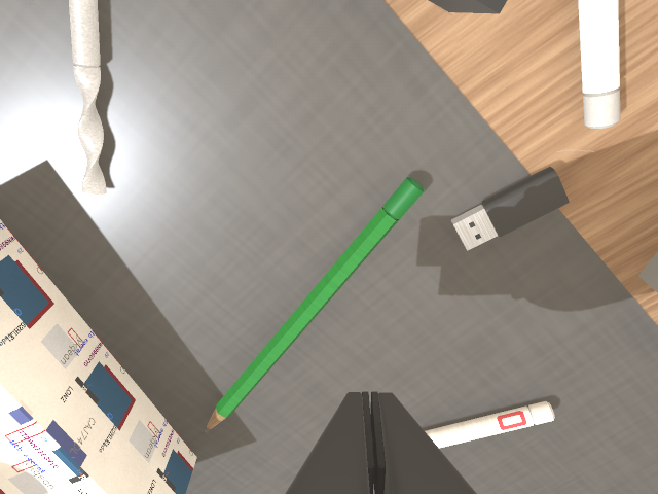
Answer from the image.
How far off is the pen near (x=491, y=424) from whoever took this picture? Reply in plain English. From where the picture was taken, the pen near (x=491, y=424) is about 214 millimeters away.
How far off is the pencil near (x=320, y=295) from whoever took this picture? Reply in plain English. From where the picture was taken, the pencil near (x=320, y=295) is about 187 millimeters away.
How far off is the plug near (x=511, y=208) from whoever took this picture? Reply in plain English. From where the picture was taken, the plug near (x=511, y=208) is about 171 millimeters away.
